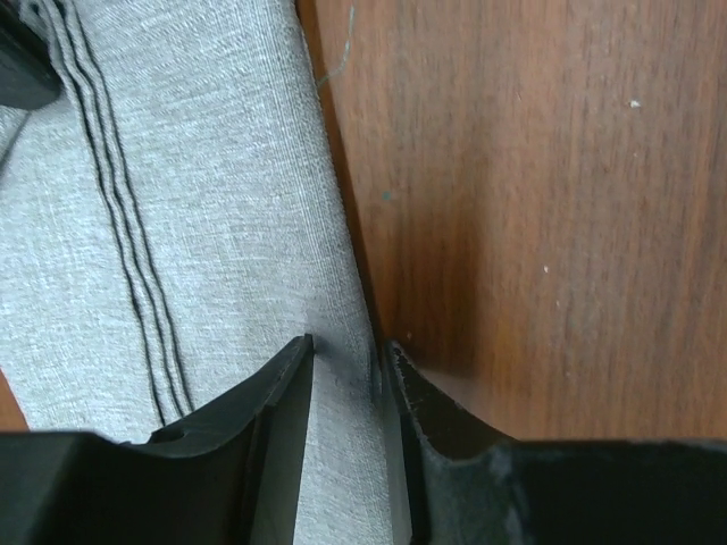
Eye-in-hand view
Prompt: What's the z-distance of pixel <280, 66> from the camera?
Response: 0.126 m

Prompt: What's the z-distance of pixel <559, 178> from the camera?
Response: 0.123 m

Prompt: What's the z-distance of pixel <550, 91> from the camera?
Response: 0.118 m

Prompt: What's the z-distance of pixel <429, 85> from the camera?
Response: 0.125 m

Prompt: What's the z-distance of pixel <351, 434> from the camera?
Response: 0.155 m

